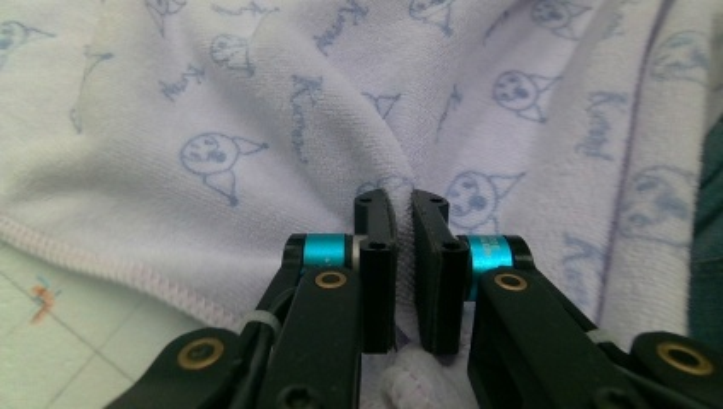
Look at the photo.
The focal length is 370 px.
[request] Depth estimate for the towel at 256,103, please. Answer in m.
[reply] roughly 0.123 metres
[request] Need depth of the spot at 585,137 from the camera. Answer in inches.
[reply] roughly 4.8 inches
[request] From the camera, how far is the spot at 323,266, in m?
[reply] roughly 0.083 metres
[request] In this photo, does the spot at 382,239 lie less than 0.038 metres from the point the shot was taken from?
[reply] nope
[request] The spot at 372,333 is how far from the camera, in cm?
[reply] roughly 8.2 centimetres
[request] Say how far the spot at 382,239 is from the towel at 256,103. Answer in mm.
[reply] roughly 71 millimetres
